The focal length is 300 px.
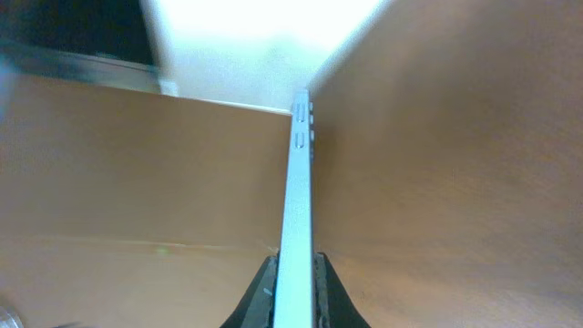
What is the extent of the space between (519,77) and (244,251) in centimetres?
65.3

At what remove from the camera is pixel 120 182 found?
0.714 metres

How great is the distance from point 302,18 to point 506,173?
43.1 cm

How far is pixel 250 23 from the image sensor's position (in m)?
0.561

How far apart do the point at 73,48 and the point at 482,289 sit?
1008 millimetres

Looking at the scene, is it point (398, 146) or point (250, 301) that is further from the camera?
point (398, 146)

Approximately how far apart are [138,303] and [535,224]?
0.739m

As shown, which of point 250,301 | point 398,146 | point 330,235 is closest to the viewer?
point 250,301

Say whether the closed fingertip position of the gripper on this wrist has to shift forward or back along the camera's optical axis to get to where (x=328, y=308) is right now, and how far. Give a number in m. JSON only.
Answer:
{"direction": "back", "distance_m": 0.033}

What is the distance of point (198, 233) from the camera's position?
728 millimetres

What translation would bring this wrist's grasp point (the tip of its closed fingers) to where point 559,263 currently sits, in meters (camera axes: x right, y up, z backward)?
(0.183, -0.033, -0.103)

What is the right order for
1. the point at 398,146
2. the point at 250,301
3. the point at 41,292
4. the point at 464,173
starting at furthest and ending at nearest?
the point at 41,292 > the point at 398,146 > the point at 464,173 > the point at 250,301

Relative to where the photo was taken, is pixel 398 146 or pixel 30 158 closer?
pixel 398 146

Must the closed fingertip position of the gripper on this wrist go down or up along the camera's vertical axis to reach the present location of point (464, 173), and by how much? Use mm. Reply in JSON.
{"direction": "up", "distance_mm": 25}

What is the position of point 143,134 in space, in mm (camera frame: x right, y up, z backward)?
(-371, 73, -751)

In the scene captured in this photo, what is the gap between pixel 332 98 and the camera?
0.619 metres

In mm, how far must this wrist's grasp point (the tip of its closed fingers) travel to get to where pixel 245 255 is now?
683

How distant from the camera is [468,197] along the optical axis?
10.77 inches

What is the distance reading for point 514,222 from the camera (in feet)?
0.753

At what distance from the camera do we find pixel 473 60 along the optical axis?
0.962 ft

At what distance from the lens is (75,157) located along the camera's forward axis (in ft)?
2.305

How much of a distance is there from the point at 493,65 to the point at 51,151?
2.840 feet

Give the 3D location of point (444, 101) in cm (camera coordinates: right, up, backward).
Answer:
(16.9, 6.7, -32.2)

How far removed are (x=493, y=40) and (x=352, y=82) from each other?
0.279 metres

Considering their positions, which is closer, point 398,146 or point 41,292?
point 398,146

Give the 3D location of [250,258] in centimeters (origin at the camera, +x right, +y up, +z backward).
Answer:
(-9.5, -23.8, -74.0)

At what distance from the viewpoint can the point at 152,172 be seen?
2.414 feet
